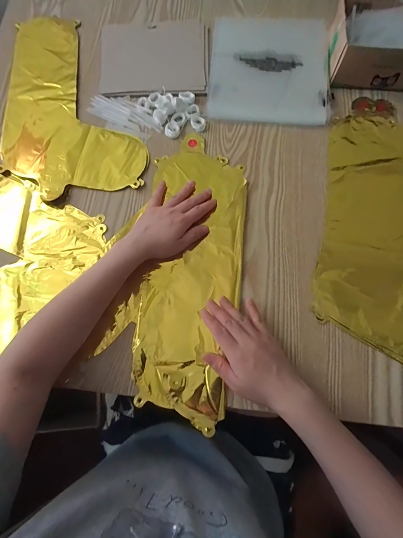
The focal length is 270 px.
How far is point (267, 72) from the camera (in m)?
0.482
